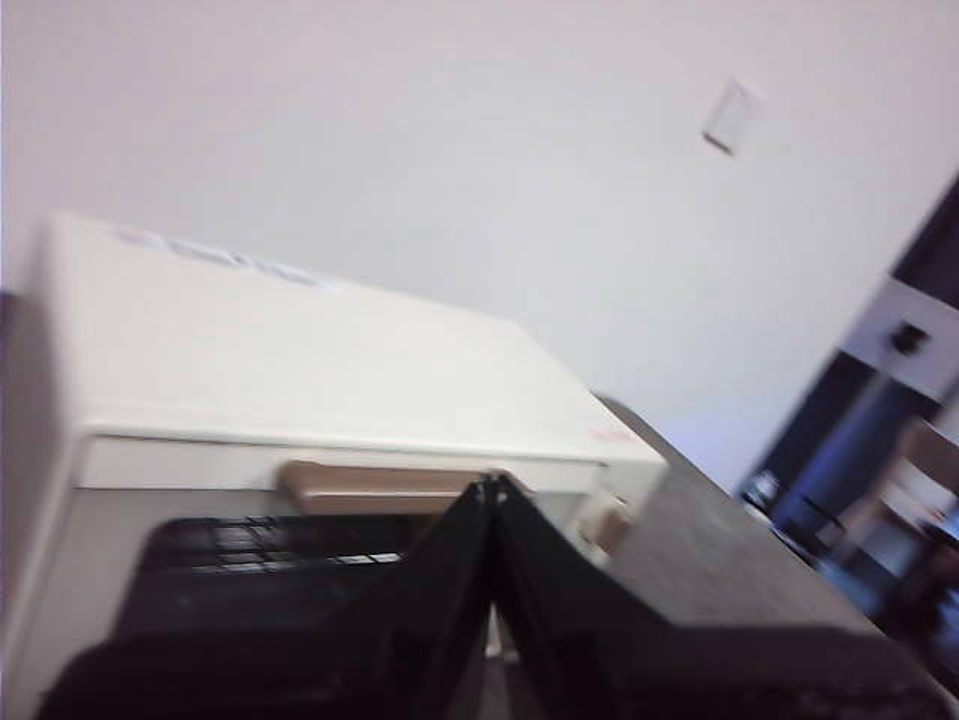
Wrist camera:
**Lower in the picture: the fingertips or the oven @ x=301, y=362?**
the fingertips

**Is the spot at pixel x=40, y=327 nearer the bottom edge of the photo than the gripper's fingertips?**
no

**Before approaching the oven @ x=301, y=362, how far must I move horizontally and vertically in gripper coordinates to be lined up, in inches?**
left 3.8; down 2.0

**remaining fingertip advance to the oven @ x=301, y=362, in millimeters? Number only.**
218

